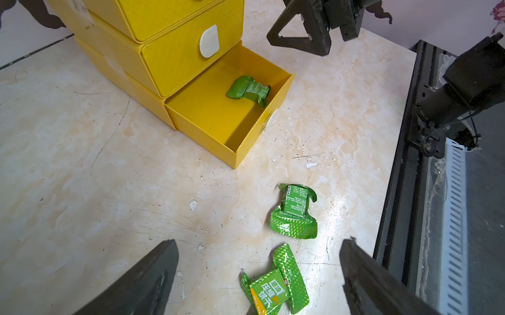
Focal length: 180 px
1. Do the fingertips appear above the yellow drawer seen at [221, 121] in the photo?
No.
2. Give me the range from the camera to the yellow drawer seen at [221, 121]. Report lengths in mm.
It's about 328 millimetres away.
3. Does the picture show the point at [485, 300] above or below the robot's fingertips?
In the picture, the point at [485, 300] is below the robot's fingertips.
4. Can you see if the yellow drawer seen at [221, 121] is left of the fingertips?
Yes
